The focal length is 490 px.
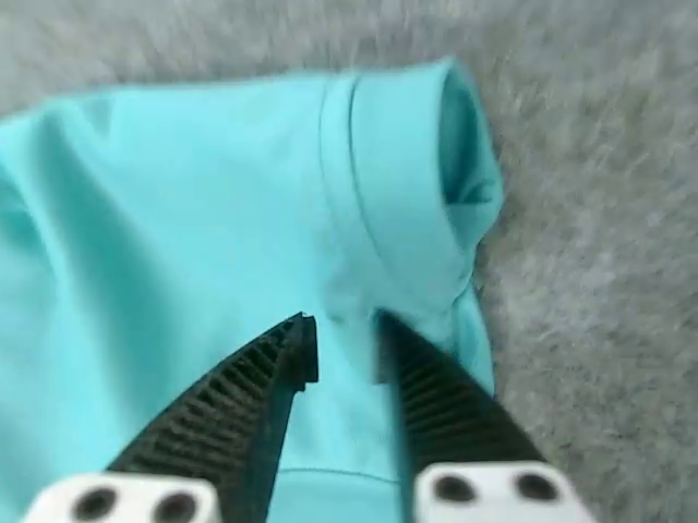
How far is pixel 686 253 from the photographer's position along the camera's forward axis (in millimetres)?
139

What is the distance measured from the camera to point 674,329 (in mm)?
147

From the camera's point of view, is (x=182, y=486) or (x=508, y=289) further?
(x=508, y=289)

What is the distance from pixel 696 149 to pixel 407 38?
8.1cm

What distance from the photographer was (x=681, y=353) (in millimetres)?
149

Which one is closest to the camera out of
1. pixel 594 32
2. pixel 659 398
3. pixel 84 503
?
pixel 84 503

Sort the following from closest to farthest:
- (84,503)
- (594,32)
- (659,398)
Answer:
(84,503) < (594,32) < (659,398)

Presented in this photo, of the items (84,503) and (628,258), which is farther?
(628,258)

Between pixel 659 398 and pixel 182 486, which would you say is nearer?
pixel 182 486

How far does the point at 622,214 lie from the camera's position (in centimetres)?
13.7

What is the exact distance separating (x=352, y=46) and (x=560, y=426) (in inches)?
5.25

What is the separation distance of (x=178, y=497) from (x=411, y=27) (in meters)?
0.116

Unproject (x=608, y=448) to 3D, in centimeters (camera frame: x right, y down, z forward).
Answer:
(8.7, 6.3, 16.2)

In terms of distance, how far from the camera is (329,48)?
0.131m

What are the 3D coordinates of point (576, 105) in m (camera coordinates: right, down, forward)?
(0.061, -0.039, 0.130)

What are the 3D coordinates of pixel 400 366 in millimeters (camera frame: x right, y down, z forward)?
(13, 24, 108)

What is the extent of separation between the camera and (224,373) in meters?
0.105

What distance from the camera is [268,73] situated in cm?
13.4

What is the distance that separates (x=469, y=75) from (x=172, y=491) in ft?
0.378

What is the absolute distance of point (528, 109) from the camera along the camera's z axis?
0.131 metres

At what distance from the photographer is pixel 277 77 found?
0.434ft

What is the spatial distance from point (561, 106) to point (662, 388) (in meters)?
0.093

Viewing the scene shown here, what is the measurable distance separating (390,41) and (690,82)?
7.7 centimetres
